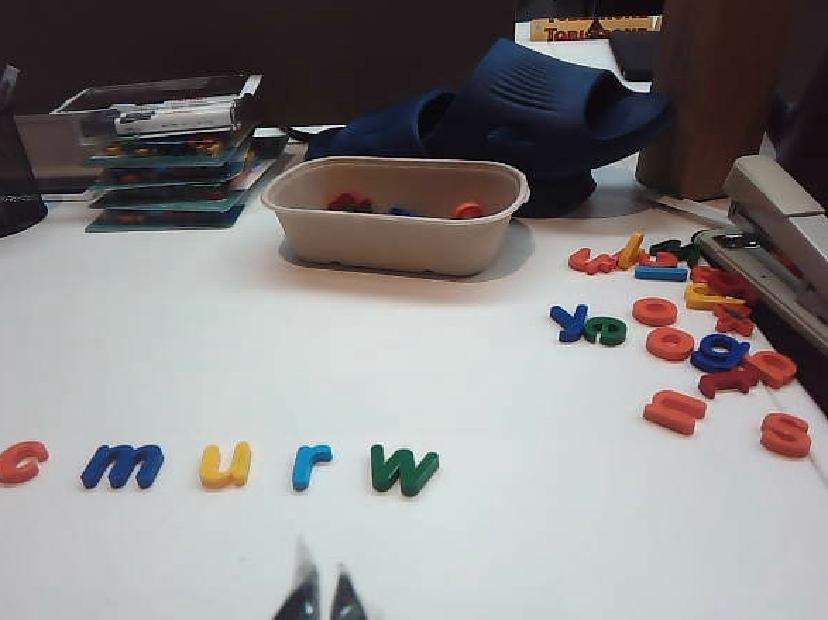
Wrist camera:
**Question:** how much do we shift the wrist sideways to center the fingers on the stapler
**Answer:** right 23.5 centimeters

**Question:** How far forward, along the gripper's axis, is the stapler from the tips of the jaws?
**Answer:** about 30.4 centimeters

